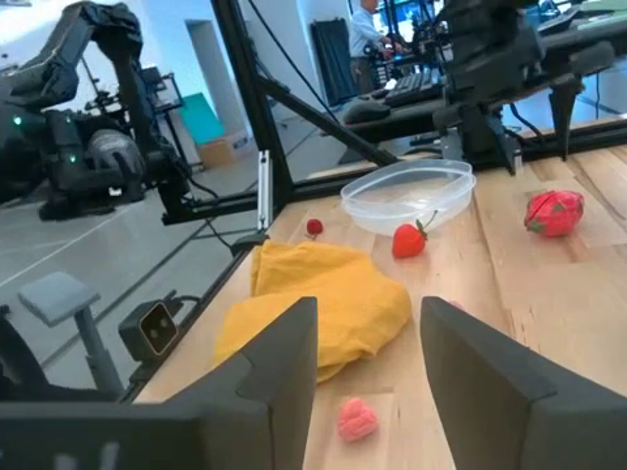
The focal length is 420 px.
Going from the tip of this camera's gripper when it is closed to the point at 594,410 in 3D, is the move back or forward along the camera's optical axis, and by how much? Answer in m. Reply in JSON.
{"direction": "back", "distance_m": 0.062}

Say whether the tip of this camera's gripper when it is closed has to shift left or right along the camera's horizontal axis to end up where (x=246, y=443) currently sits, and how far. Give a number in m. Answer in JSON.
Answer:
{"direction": "left", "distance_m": 0.023}

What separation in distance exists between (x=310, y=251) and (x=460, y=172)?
0.28m

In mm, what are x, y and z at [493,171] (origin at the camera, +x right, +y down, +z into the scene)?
(300, -105, 689)

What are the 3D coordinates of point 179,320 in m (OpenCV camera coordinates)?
(-0.154, 0.099, 0.493)

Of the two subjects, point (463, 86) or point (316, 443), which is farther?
point (463, 86)

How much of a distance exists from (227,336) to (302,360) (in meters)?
0.32

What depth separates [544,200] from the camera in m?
0.45

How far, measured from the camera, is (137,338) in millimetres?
425

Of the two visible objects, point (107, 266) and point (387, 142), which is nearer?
point (387, 142)

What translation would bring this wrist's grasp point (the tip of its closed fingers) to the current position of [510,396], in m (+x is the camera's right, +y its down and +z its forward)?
(0.014, 0.005, -0.046)

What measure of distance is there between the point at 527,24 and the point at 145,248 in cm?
357.9

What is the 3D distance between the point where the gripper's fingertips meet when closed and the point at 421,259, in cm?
39.8

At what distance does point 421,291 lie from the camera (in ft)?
1.41

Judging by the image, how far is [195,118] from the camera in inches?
218.60

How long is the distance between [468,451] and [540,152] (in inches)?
28.32

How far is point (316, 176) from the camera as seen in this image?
34.37 inches

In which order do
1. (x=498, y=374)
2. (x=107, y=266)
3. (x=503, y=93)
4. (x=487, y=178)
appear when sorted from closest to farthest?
1. (x=498, y=374)
2. (x=503, y=93)
3. (x=487, y=178)
4. (x=107, y=266)

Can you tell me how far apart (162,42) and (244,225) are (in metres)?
5.38

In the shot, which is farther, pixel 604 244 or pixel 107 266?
pixel 107 266

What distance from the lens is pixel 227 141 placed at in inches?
219.05

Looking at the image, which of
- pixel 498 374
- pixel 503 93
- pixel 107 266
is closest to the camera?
pixel 498 374

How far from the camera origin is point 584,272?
0.38 m

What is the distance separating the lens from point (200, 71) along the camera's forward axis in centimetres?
569.6

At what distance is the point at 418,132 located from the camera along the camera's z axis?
41.24 inches

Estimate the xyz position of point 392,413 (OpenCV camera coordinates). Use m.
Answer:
(0.057, 0.129, 0.300)
